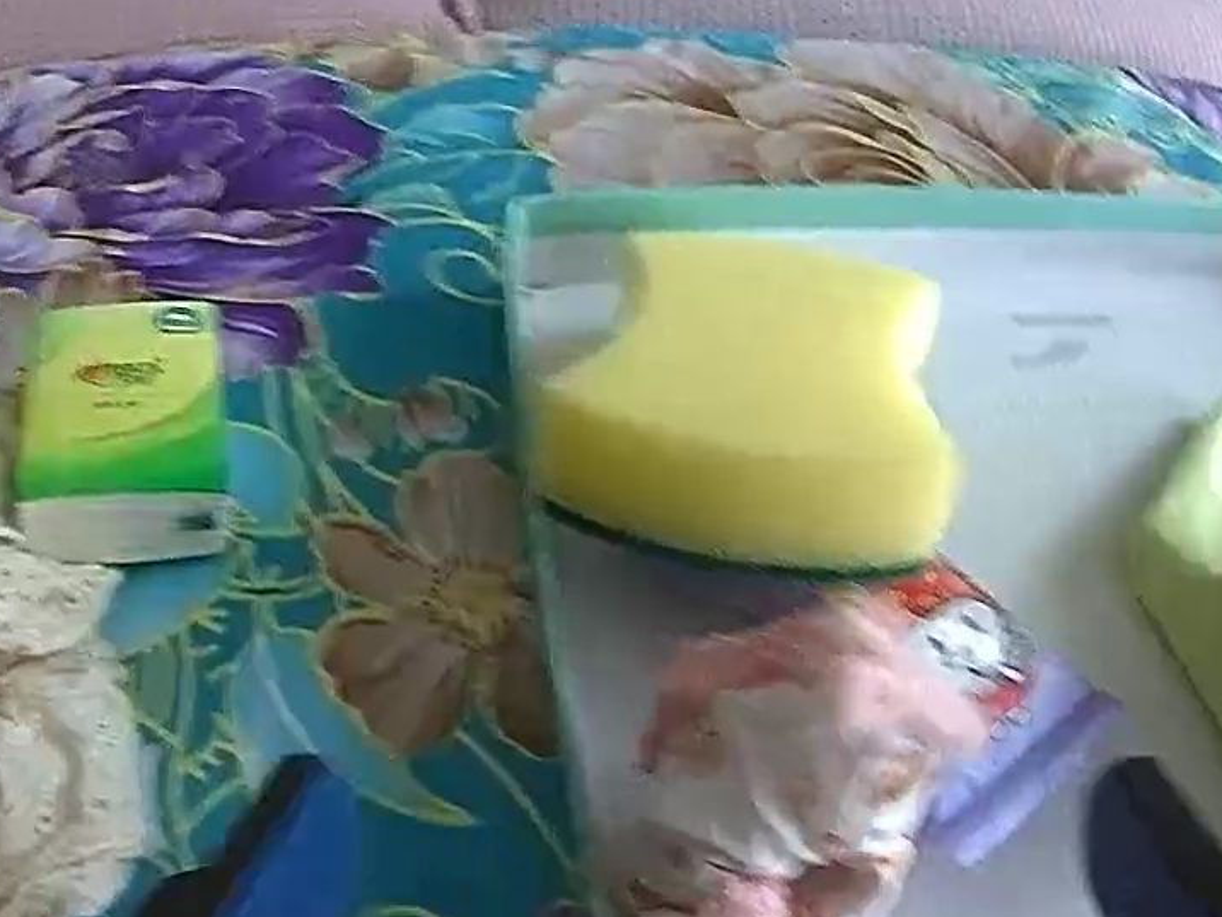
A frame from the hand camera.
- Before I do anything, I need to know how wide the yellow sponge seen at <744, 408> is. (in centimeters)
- I'd put it at 7.5 centimeters.
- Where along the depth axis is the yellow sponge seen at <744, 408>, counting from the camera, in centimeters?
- 19.0 centimeters from the camera.
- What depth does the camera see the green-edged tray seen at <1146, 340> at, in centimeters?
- 29.7 centimeters.
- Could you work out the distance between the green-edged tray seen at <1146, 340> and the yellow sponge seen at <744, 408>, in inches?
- 6.6 inches
